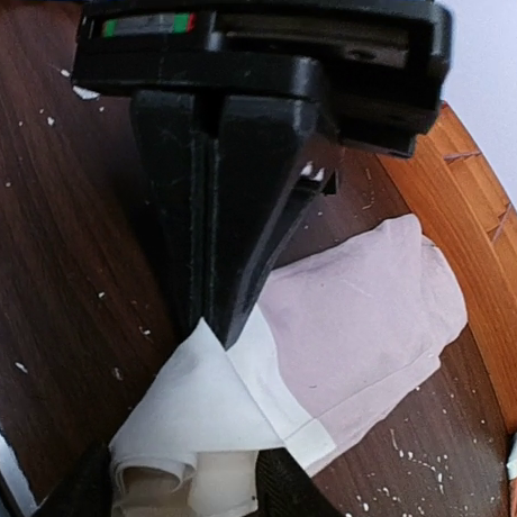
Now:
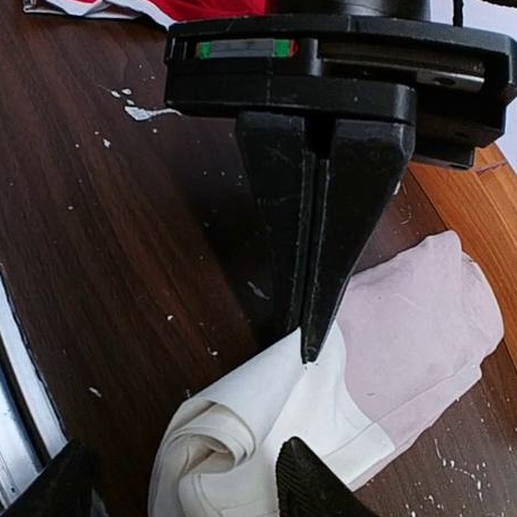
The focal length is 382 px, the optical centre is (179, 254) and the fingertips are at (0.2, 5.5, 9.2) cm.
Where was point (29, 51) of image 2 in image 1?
out of view
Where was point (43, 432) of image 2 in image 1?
out of view
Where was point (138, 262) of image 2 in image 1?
[72, 239]
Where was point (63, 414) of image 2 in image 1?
out of view
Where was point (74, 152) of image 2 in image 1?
[17, 130]
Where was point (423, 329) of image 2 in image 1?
[374, 317]
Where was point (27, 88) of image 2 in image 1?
out of view
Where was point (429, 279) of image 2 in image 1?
[384, 264]
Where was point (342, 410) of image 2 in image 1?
[278, 405]
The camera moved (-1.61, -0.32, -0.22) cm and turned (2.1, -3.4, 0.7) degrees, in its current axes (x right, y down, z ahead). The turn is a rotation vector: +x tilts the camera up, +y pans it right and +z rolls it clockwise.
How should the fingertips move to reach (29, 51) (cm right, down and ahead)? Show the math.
In image 1: out of view, so can't triangulate
Depth by eye ≈ 17.6 cm
Right of the camera ≈ -8.1 cm
Down from the camera ≈ -11.0 cm
Offset = (right, down, depth) - fingertips = (-8.1, -11.0, 17.6) - (0.2, 5.5, 9.2) = (-8.3, -16.5, 8.4) cm
Between the fingers? no
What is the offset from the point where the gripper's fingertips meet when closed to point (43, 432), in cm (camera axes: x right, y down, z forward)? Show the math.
In image 1: out of view, so can't triangulate
Depth by eye ≈ 10.1 cm
Right of the camera ≈ -4.1 cm
Down from the camera ≈ 5.3 cm
Offset = (right, down, depth) - fingertips = (-4.1, 5.3, 10.1) - (0.2, 5.5, 9.2) = (-4.3, -0.2, 0.9) cm
Between the fingers? maybe
